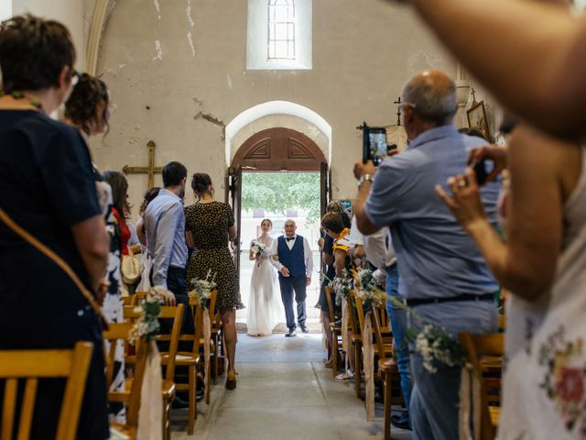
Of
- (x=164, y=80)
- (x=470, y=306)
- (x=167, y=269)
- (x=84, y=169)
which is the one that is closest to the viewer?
(x=84, y=169)

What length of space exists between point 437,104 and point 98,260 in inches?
53.6

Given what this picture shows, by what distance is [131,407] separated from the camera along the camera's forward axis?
244 cm

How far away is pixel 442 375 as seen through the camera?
2.20 meters

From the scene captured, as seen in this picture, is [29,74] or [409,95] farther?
[409,95]

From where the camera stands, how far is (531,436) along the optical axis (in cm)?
120

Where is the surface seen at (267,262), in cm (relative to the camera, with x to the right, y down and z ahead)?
(-43, 73, 1105)

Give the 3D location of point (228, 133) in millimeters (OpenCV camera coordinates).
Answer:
(-1079, -1446, 10836)

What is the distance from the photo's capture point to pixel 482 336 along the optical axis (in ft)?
6.81

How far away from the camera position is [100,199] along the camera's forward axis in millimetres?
2393

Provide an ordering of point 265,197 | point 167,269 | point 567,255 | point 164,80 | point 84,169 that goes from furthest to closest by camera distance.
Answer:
1. point 265,197
2. point 164,80
3. point 167,269
4. point 84,169
5. point 567,255

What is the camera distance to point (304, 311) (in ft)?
36.4

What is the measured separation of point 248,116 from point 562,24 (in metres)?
10.7

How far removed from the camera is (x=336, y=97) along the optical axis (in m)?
10.7

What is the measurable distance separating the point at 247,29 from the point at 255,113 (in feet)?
4.53

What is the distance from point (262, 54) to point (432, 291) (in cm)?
930

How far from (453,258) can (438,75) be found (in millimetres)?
707

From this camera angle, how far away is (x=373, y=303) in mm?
4738

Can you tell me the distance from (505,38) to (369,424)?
484 cm

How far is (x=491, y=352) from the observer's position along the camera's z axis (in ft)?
6.83

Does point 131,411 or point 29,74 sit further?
point 131,411

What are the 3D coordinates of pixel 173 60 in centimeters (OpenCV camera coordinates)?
(-195, -259, 1059)

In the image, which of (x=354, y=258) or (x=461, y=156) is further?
(x=354, y=258)
